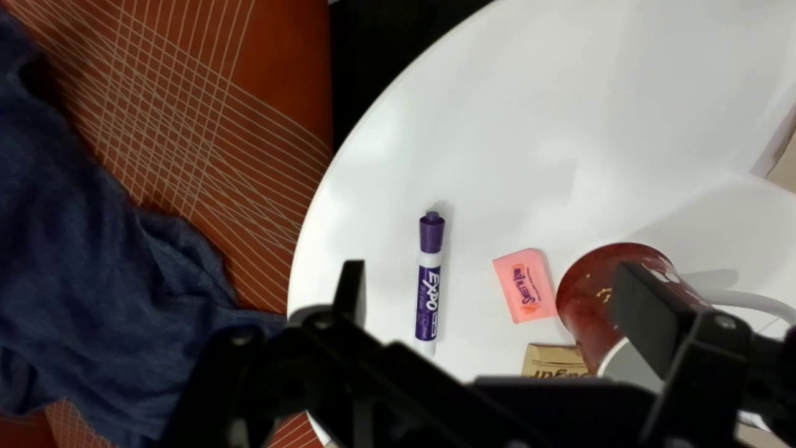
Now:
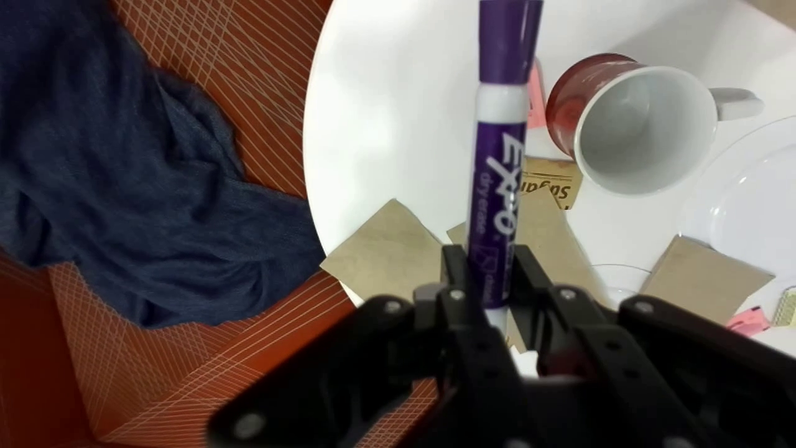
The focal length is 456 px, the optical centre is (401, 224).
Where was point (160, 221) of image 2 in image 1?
[150, 360]
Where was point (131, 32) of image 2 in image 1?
[110, 171]
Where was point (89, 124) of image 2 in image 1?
[70, 272]
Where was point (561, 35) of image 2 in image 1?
[568, 228]
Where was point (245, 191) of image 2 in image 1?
[239, 318]
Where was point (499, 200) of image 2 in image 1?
moved
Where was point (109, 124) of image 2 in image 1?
[91, 270]
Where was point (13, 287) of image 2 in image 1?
[3, 429]
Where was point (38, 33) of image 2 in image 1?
[9, 196]
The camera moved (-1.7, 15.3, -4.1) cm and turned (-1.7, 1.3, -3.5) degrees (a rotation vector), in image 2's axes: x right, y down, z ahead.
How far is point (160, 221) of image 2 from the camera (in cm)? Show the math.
Same point in image 1: (150, 360)
Lens distortion: small
Corrected for the turn = (150, 360) rotated by (1.7, -1.3, 3.5) degrees = (131, 331)
Disparity in y = 331 - 221 = 110 px
Pixels from centre = 331 - 224 = 107 px
Depth = (focal length * move down - pixels from centre * move ahead) / disparity = (456 * 15.3 - 107 * (-4.1)) / 110 = (6976.8 - (-438.7)) / 110 = 7415.5 / 110 = 67.4 cm
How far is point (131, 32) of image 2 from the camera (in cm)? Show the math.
Same point in image 1: (110, 171)
Lens distortion: small
Corrected for the turn = (110, 171) rotated by (1.7, -1.3, 3.5) degrees = (98, 138)
Disparity in y = 138 - 32 = 106 px
Pixels from centre = 138 - 224 = -86 px
Depth = (focal length * move down - pixels from centre * move ahead) / disparity = (456 * 15.3 - (-86) * (-4.1)) / 106 = (6976.8 - 352.6) / 106 = 6624.2 / 106 = 62.5 cm
